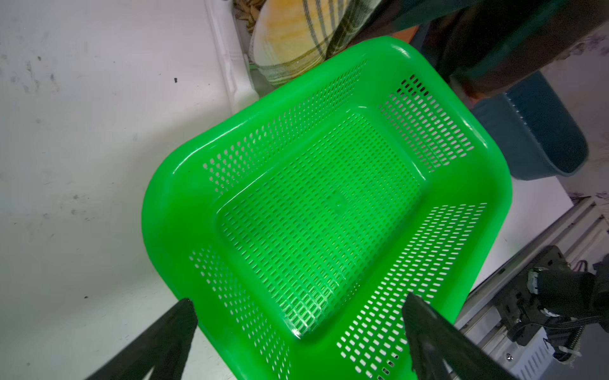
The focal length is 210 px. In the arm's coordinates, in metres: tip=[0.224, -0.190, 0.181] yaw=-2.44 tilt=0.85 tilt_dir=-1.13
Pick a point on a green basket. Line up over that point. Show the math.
Green basket: pixel (333, 203)
Going straight down, the gripper lands at: (262, 284)
Error right in the picture ≈ 0.093 m
Error up in the picture ≈ 0.097 m
Picture right, in the arm's axes = (cos(yaw), sin(yaw)) = (cos(-2.44), sin(-2.44)) = (-0.764, -0.645)
Picture up, in the arm's axes = (-sin(yaw), cos(yaw)) = (0.645, -0.764)
Move = error right * picture right + error up * picture up = 0.093 * (-0.764, -0.645) + 0.097 * (0.645, -0.764) = (-0.008, -0.134) m
New position = tip + move = (0.224, -0.190) + (-0.008, -0.134) = (0.216, -0.324) m
Length of the move = sqrt((-0.008)^2 + (-0.134)^2) = 0.134 m
Lined up already (within 0.02 m)? 0.134 >= 0.02, so no
